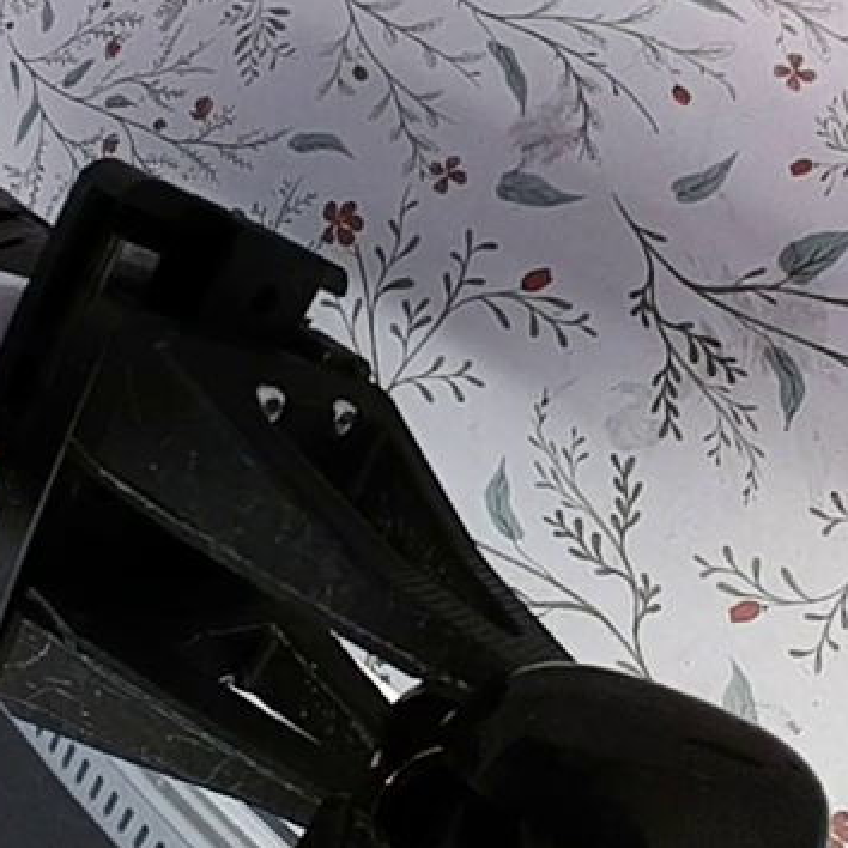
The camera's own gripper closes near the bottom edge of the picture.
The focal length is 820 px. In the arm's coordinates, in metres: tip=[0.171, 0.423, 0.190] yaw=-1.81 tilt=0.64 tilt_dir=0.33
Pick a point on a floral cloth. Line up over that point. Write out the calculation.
Floral cloth: at (760, 243)
Spot straight below the gripper: (442, 824)
Error right in the image ≈ 0.044 m
Error up in the image ≈ 0.118 m
Image right, in the arm's axes = (cos(yaw), sin(yaw)) = (cos(-1.81), sin(-1.81)) = (-0.237, -0.972)
Image up, in the arm's axes = (-sin(yaw), cos(yaw)) = (0.972, -0.237)
Move = error right × image right + error up × image up = 0.044 × (-0.237, -0.972) + 0.118 × (0.972, -0.237) = (0.104, -0.071) m
Goal = tip + move = (0.171, 0.423) + (0.104, -0.071) = (0.275, 0.352) m
Length of the move = √(0.104² + (-0.071)²) = 0.126 m
Lined up to begin with (within 0.02 m)? 0.126 ≥ 0.02, so no
